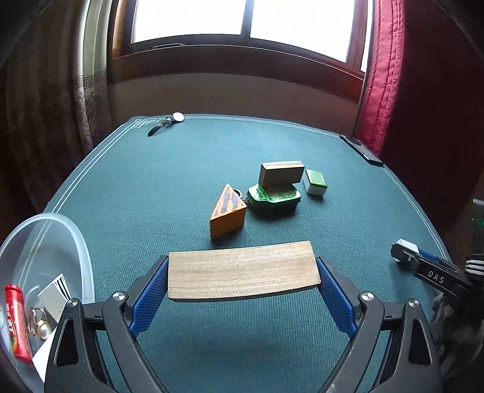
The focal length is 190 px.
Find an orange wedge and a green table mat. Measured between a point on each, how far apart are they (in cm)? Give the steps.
Orange wedge: pixel (228, 212), depth ≈ 17.9 cm
Green table mat: pixel (181, 181), depth ≈ 25.4 cm
Gap across the image ≈ 8.3 cm
Depth gap = 25.4 - 17.9 = 7.5 cm
Total distance = √(gap across the image² + depth gap²) = √(8.3² + 7.5²) = 11.2 cm
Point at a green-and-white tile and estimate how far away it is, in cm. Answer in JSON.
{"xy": [315, 181], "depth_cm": 25.8}
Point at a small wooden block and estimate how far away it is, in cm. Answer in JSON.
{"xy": [281, 174], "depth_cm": 22.4}
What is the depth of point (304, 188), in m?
0.28
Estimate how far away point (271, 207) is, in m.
0.22
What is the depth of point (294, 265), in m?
0.10
